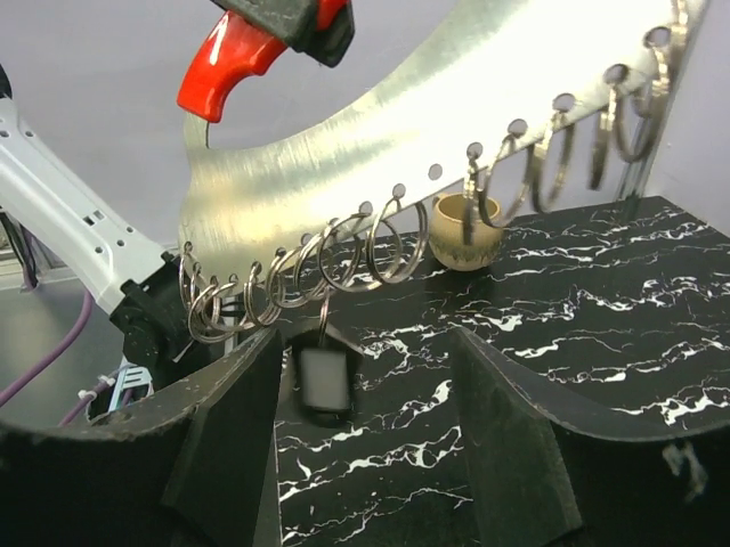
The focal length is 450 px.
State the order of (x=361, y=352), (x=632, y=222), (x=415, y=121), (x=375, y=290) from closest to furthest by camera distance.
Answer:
(x=415, y=121)
(x=361, y=352)
(x=375, y=290)
(x=632, y=222)

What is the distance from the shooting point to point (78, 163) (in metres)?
0.62

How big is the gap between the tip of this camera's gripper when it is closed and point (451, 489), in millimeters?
295

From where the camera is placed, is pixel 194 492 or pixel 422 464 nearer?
pixel 194 492

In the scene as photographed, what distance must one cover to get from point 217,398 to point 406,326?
470 millimetres

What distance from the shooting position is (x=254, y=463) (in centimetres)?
11.3

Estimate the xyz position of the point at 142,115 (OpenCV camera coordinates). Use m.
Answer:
(-0.307, -0.220, 0.597)

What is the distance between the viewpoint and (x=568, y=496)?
0.200ft

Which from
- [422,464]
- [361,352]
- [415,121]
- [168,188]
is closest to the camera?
[415,121]

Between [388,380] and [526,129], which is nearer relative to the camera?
[526,129]

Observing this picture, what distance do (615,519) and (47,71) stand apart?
712 millimetres

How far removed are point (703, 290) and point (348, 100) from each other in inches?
21.52

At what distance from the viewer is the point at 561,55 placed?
89mm

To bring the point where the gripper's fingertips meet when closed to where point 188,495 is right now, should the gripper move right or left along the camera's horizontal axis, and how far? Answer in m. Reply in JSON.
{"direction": "left", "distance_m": 0.028}

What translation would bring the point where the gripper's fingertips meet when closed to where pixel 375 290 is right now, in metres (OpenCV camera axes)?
(0.010, -0.003, 0.462)

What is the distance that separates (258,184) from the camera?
12.9 cm

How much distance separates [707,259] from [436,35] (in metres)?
0.71

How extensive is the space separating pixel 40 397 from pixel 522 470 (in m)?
0.57

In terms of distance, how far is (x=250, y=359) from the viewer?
0.363 feet

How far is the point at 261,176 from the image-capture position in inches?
5.05

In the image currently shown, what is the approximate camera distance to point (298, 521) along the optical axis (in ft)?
1.21

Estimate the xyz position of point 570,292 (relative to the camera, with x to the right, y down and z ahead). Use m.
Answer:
(0.267, 0.018, 0.590)

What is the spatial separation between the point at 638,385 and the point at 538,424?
47.6 centimetres

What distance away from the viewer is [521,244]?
26.99 inches

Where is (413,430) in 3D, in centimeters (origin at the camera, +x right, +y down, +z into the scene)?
(4.3, 14.7, 43.3)

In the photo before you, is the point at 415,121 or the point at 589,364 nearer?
the point at 415,121

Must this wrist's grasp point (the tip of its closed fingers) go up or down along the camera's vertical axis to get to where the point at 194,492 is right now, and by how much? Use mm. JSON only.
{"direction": "down", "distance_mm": 17}
